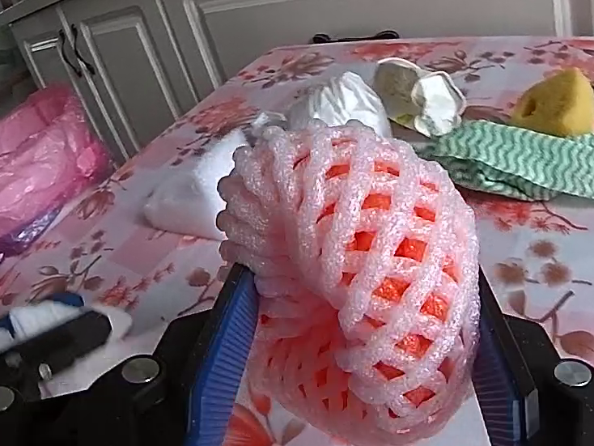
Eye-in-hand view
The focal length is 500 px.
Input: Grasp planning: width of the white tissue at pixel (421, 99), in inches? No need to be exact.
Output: Approximately 2 inches.
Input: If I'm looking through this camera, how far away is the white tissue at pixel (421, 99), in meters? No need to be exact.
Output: Somewhere near 0.37 meters.
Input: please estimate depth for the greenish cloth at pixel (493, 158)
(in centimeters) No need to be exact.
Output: Somewhere near 28 centimeters.
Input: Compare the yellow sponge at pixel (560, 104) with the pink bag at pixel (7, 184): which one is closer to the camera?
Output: That's the yellow sponge.
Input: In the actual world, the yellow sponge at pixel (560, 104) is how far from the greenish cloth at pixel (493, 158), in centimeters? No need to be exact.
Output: The distance is about 6 centimeters.
